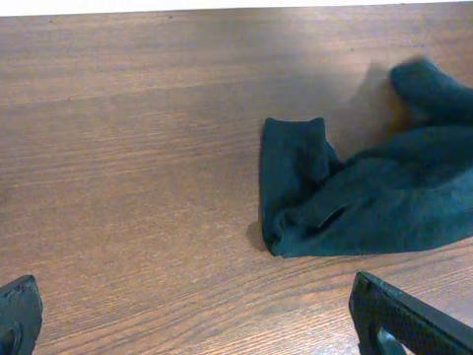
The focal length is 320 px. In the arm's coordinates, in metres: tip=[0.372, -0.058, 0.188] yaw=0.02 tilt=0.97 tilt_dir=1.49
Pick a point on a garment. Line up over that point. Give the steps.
Garment: at (365, 209)
Where the gripper would land: (162, 332)
Offset right in the image ~ 0.204 m
Offset up in the image ~ 0.118 m
Image right, in the arm's axes = (cos(yaw), sin(yaw)) = (cos(0.02), sin(0.02)) = (1.000, 0.020)
Image up, in the arm's axes = (-sin(yaw), cos(yaw)) = (-0.020, 1.000)
Move = offset right * image right + offset up * image up = 0.204 * (1.000, 0.020) + 0.118 * (-0.020, 1.000) = (0.202, 0.122) m
Goal = tip + move = (0.372, -0.058) + (0.202, 0.122) = (0.574, 0.064) m
Distance to move = sqrt(0.202**2 + 0.122**2) = 0.236 m
Lined up before the move (within 0.02 m)? 0.236 >= 0.02, so no
